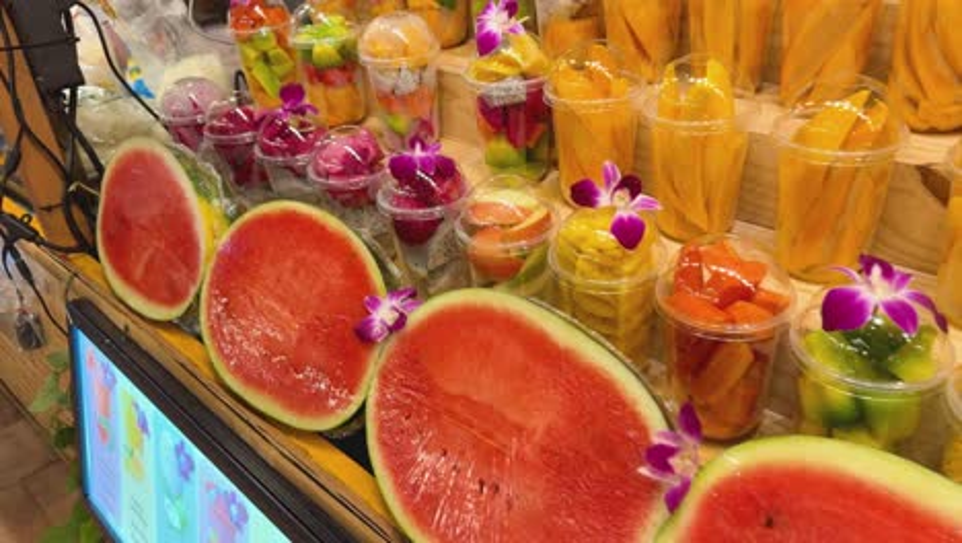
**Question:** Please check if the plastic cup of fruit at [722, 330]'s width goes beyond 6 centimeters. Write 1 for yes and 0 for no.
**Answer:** 1

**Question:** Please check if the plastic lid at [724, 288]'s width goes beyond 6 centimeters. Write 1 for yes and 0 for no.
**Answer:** 1

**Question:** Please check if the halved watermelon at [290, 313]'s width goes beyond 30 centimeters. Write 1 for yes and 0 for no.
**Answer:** 0

